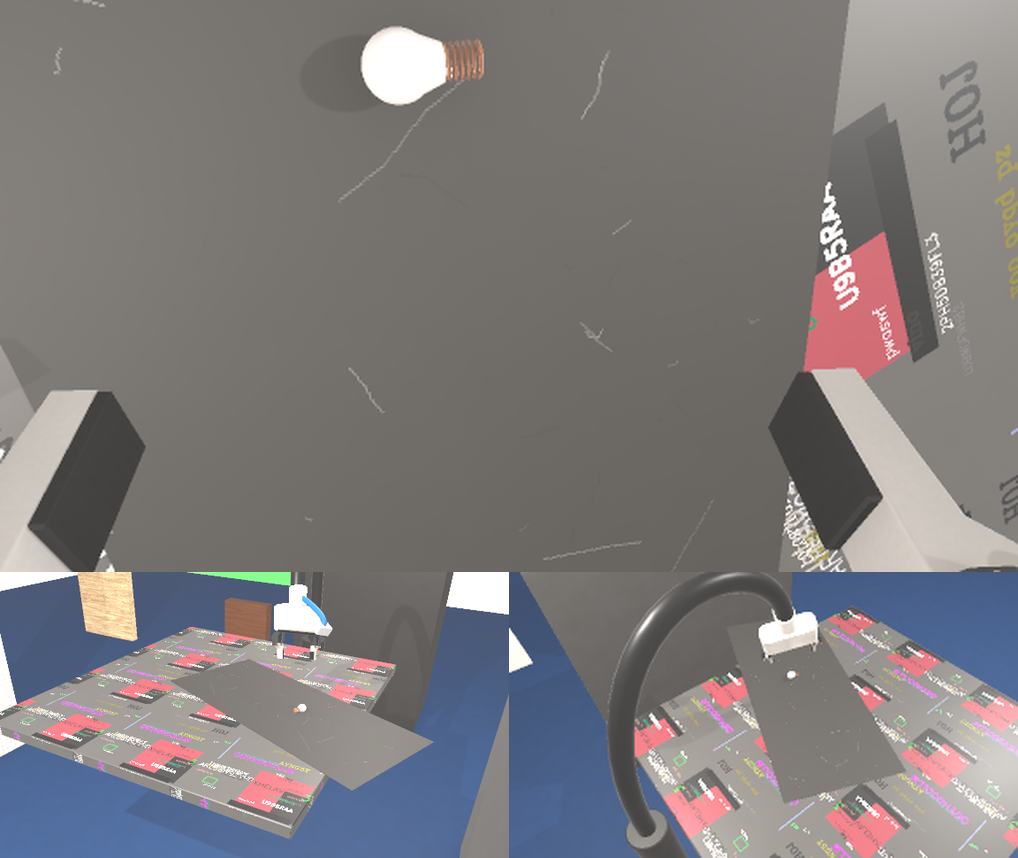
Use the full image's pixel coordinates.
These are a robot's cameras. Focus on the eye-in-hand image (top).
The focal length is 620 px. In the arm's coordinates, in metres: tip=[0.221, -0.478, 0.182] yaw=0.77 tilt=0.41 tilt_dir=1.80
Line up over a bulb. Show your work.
Bulb: at (418, 63)
Going straight down, the gripper lands at: (373, 216)
Gap right in the picture: about 0.015 m
Gap up in the picture: about 0.050 m
Picture right, in the arm's axes = (cos(yaw), sin(yaw)) = (cos(0.77), sin(0.77)) = (0.718, 0.696)
Picture up, in the arm's axes = (-sin(yaw), cos(yaw)) = (-0.696, 0.718)
Move = gap right * picture right + gap up * picture up = 0.015 * (0.718, 0.696) + 0.050 * (-0.696, 0.718) = (-0.024, 0.046) m
Goal = tip + move = (0.221, -0.478) + (-0.024, 0.046) = (0.197, -0.432) m
Distance to move = sqrt((-0.024)^2 + 0.046^2) = 0.052 m
Lined up to begin with (within 0.02 m)? 0.052 >= 0.02, so no
